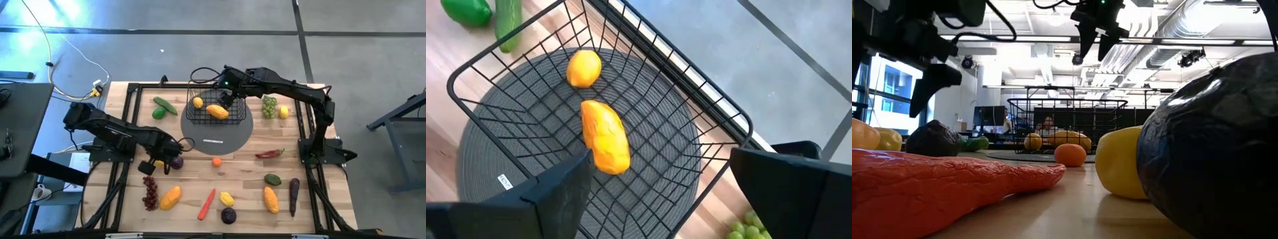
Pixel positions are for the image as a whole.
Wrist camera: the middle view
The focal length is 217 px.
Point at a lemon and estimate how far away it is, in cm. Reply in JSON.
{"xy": [584, 68], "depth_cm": 33.7}
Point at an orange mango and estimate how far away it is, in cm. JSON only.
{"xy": [606, 135], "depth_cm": 30.1}
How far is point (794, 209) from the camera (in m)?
0.068
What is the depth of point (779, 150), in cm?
44.1
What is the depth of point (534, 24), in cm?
39.3
